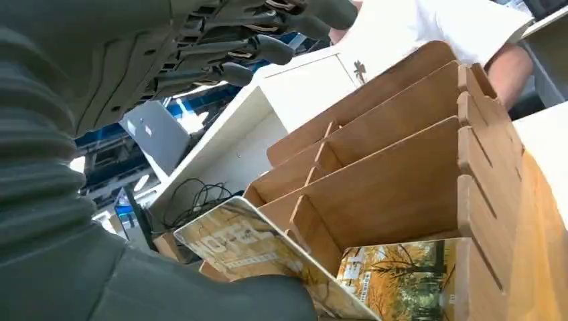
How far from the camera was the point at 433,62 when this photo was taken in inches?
6.37

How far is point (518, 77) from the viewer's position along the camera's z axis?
538 millimetres

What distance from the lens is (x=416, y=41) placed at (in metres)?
0.66

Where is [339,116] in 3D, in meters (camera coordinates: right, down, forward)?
(0.037, -0.036, 0.213)

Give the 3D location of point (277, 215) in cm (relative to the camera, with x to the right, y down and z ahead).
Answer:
(-0.8, 3.3, 18.9)

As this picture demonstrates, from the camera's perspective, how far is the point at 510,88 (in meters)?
0.54

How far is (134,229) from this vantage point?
108.8 centimetres

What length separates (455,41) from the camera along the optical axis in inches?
24.12

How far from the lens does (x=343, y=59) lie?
20.52 inches

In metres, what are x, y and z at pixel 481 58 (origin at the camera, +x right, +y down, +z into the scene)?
(0.389, -0.218, 0.583)

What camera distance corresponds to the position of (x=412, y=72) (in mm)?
170

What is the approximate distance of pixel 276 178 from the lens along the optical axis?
0.786ft
